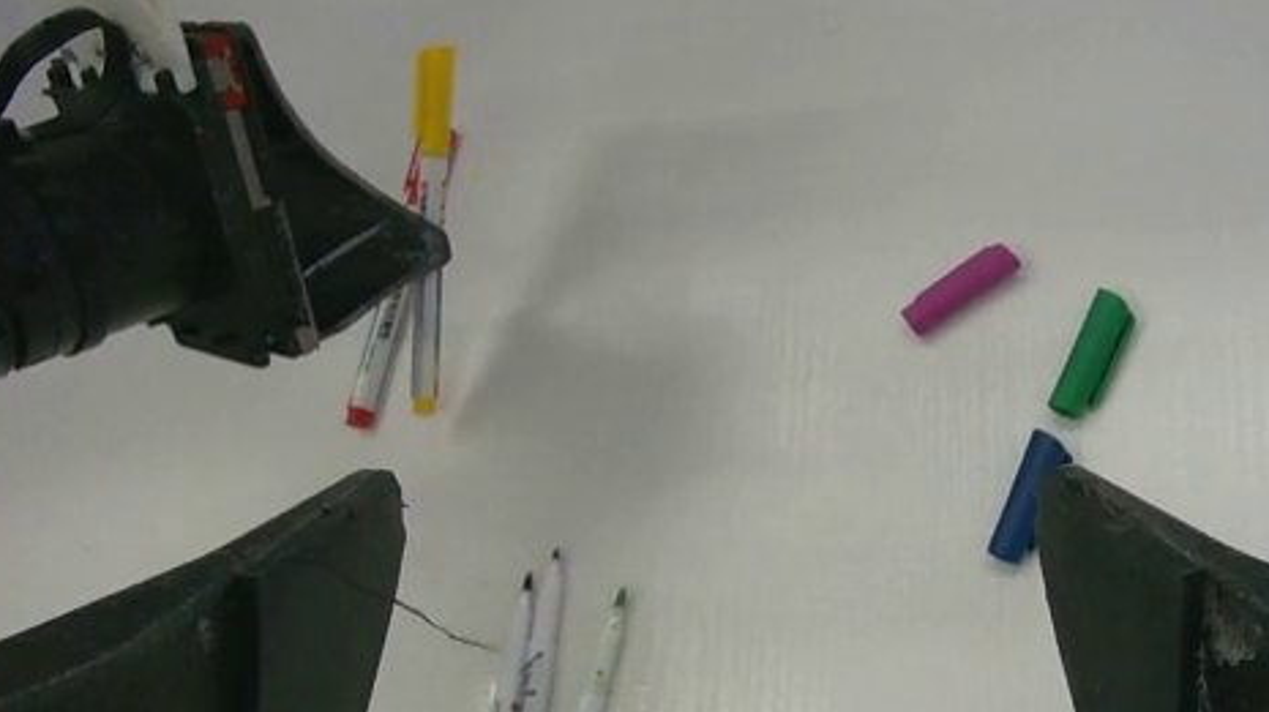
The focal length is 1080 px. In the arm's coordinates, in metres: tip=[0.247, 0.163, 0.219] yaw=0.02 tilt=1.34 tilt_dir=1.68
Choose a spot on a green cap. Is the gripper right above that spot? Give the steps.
Green cap: at (1090, 353)
Spot straight below the gripper: (984, 692)
Gap right in the picture ≈ 0.045 m
Gap up in the picture ≈ 0.099 m
Picture right, in the arm's axes = (cos(yaw), sin(yaw)) = (cos(0.02), sin(0.02)) = (1.000, 0.020)
Picture up, in the arm's axes = (-sin(yaw), cos(yaw)) = (-0.020, 1.000)
Move = gap right * picture right + gap up * picture up = 0.045 * (1.000, 0.020) + 0.099 * (-0.020, 1.000) = (0.043, 0.100) m
New position = tip + move = (0.247, 0.163) + (0.043, 0.100) = (0.290, 0.263) m
Length of the move = sqrt(0.043^2 + 0.100^2) = 0.109 m
Lined up (within 0.02 m)? 0.109 >= 0.02, so no
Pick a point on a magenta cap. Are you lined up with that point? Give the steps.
Magenta cap: at (961, 287)
Spot straight below the gripper: (984, 692)
Gap right in the picture ≈ 0.008 m, ignoring height (the point only appears left of the landing spot because of the viewpoint)
Gap up in the picture ≈ 0.131 m
Picture right, in the arm's axes = (cos(yaw), sin(yaw)) = (cos(0.02), sin(0.02)) = (1.000, 0.020)
Picture up, in the arm's axes = (-sin(yaw), cos(yaw)) = (-0.020, 1.000)
Move = gap right * picture right + gap up * picture up = 0.008 * (1.000, 0.020) + 0.131 * (-0.020, 1.000) = (0.005, 0.131) m
New position = tip + move = (0.247, 0.163) + (0.005, 0.131) = (0.252, 0.294) m
Length of the move = sqrt(0.005^2 + 0.131^2) = 0.131 m
Lined up (within 0.02 m)? 0.131 >= 0.02, so no
